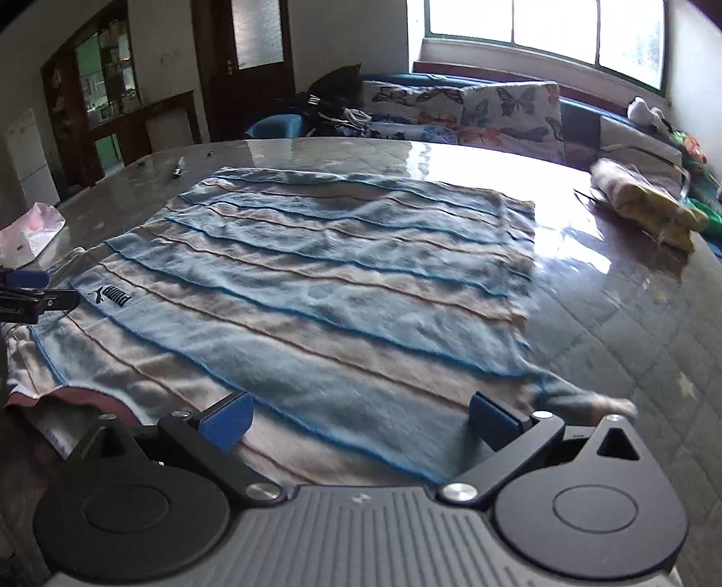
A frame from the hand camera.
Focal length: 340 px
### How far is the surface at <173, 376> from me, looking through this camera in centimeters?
About 17.4 cm.

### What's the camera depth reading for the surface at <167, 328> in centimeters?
The surface at <167, 328> sits about 20.7 cm away.

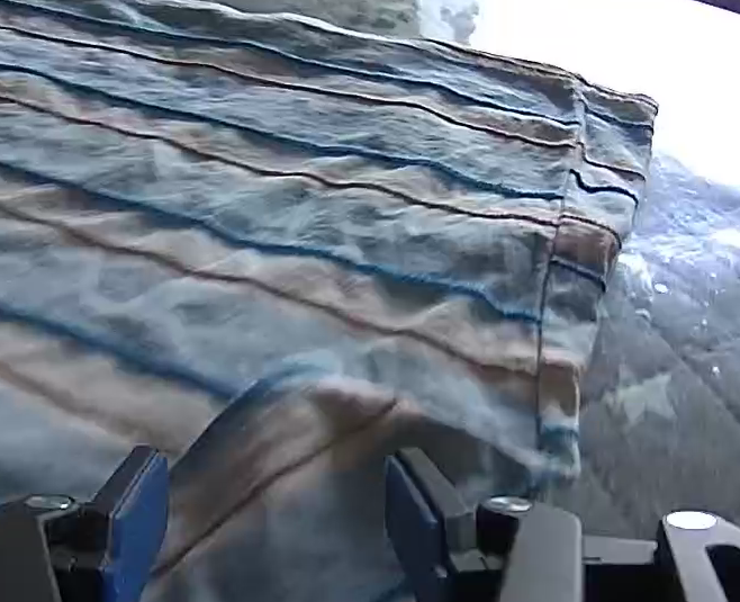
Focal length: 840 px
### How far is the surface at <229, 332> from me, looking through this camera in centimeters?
About 23.1 cm.

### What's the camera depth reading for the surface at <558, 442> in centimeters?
The surface at <558, 442> sits about 20.6 cm away.

